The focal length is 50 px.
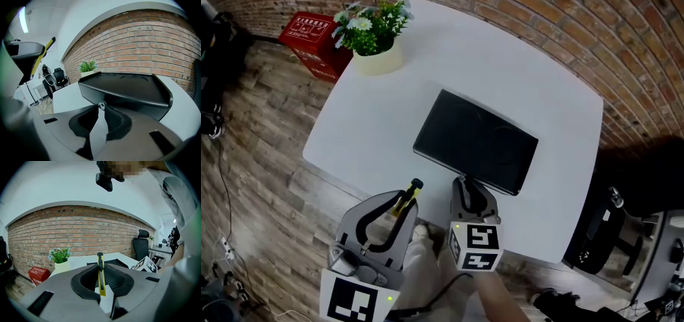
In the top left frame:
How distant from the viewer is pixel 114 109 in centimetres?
7.9

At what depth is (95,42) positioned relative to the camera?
0.57 meters

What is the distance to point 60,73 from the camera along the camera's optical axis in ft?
7.09

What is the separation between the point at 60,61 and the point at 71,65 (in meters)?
1.44

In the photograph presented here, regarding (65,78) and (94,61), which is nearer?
(94,61)

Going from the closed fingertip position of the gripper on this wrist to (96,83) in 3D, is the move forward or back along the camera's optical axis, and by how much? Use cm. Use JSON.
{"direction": "forward", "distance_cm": 3.3}

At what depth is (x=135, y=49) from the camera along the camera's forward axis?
13.30 inches

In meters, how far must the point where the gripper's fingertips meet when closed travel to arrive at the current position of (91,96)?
0.04

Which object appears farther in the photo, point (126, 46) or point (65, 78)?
point (65, 78)

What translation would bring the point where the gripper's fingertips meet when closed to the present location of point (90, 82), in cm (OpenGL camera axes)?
(-2.5, 4.8, -4.2)

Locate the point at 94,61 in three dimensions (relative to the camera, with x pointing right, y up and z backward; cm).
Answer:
(-6.2, 17.9, -43.0)

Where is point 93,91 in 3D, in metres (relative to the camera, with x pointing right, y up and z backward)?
(-0.020, -0.028, -0.126)

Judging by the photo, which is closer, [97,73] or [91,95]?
[91,95]

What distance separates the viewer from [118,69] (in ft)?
1.71

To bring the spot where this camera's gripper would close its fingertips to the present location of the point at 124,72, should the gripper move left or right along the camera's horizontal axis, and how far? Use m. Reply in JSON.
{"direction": "right", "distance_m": 0.277}

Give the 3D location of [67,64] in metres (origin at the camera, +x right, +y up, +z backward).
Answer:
(-1.442, 0.702, -1.737)

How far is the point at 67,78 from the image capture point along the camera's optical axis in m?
2.30

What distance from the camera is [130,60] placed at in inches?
16.08

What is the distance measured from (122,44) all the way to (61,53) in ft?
6.63

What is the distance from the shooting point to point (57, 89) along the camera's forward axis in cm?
223.5

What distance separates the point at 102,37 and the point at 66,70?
2.33 meters

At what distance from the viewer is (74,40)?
0.69 metres

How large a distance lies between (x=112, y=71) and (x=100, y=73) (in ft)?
1.28

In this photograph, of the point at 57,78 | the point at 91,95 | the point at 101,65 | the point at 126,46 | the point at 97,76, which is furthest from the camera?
the point at 57,78

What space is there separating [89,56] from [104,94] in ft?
2.60

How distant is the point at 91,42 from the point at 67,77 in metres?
2.59

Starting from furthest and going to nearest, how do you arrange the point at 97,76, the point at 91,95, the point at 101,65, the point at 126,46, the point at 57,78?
1. the point at 57,78
2. the point at 101,65
3. the point at 126,46
4. the point at 97,76
5. the point at 91,95
